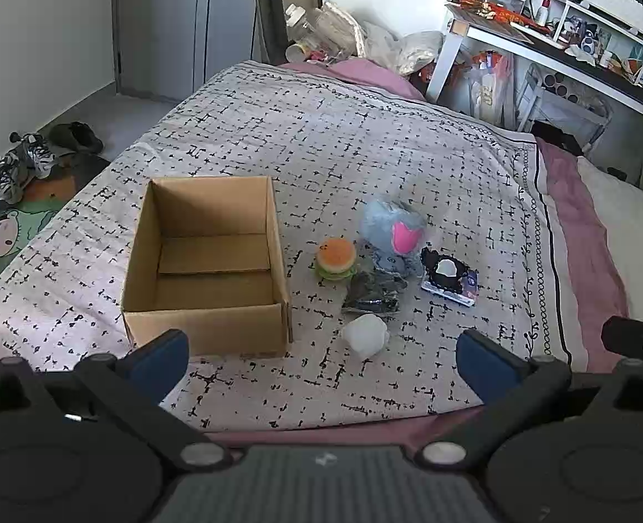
(1) How far back from the lens is the burger plush at pixel (x=337, y=259) (millimeters)? Leave out the unit.
Solution: 486
(2) Based on this photo, what's the distance between the dark pouch at pixel (x=376, y=292) and the spot at pixel (x=24, y=449) (millimeters)? Leave out the unit.
Solution: 417
(3) How far does the spot at pixel (x=444, y=213) lie from the point of view of this shot (millimeters)? Leave out the unit.
Solution: 612
(4) Give me the range from the camera to the dark pouch at pixel (x=376, y=292). (Unit: millimeters) Leave out the unit.
Solution: 454
(5) closer one? the spot at pixel (x=24, y=72) / the spot at pixel (x=24, y=449)
Solution: spot at pixel (x=24, y=449)
(6) Guess how far the spot at pixel (x=294, y=456) is from the lens. (Unit: millimeters) Leave out the unit.
Solution: 61
